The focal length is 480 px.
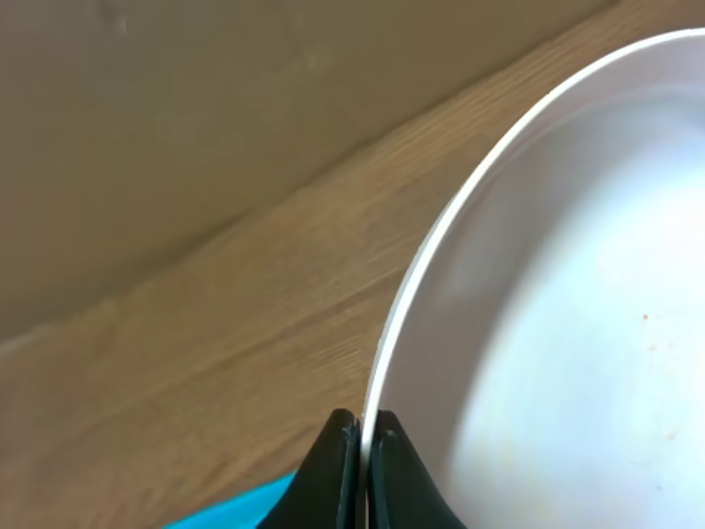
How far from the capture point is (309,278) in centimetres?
43.9

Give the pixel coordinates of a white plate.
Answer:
[626,296]

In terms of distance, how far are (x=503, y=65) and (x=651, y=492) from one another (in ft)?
1.313

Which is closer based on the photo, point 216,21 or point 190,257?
point 216,21

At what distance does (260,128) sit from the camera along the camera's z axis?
0.441 m

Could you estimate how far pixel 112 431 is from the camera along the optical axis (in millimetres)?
472

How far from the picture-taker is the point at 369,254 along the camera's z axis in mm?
419

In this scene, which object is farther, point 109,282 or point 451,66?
point 109,282

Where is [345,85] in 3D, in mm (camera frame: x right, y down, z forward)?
(-6, -158, 423)

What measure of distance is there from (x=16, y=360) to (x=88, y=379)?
16.7cm

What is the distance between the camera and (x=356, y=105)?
1.453 ft

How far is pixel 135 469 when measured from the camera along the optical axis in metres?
0.433

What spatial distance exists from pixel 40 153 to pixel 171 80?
0.449 ft

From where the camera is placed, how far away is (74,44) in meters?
0.347

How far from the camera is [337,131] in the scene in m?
0.462

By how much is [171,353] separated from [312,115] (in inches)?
10.74

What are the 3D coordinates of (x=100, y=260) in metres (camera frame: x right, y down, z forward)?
(-0.281, -0.004, 0.537)

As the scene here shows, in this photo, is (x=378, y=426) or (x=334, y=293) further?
(x=334, y=293)
